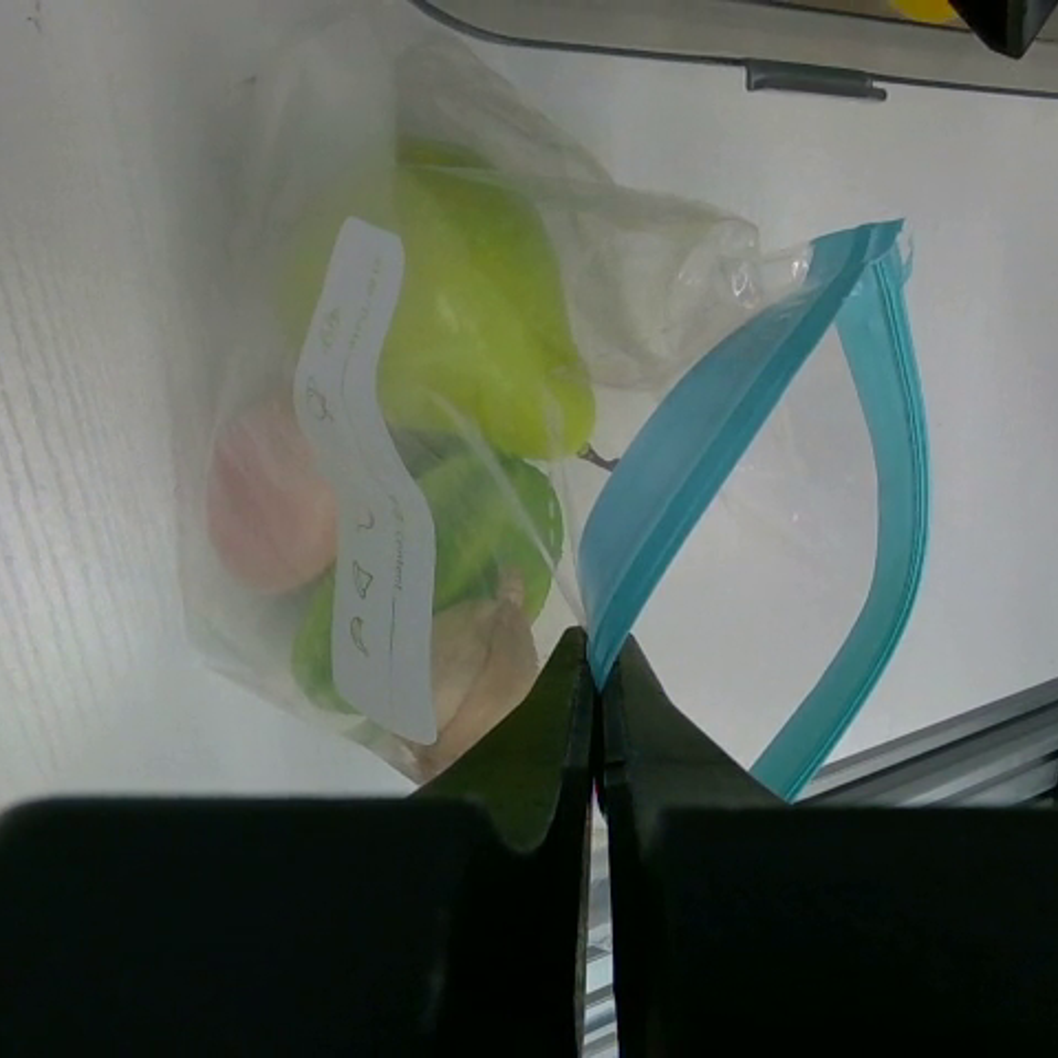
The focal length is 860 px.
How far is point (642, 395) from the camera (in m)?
0.301
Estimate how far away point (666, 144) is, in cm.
27.8
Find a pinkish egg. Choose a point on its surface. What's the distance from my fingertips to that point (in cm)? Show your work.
Where the fingertips would meet: pixel (605, 648), depth ≈ 14.9 cm
Pinkish egg: pixel (272, 508), depth ≈ 25.8 cm
Ahead = object depth − fingertip depth = 25.8 − 14.9 = 10.9 cm
Right of the fingertips ≈ -10.2 cm
Down from the fingertips ≈ -2.8 cm
Total distance = √(ahead² + right² + down²) = √(10.9² + (-10.2)² + (-2.8)²) = 15.2 cm
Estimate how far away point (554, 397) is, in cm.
26.6
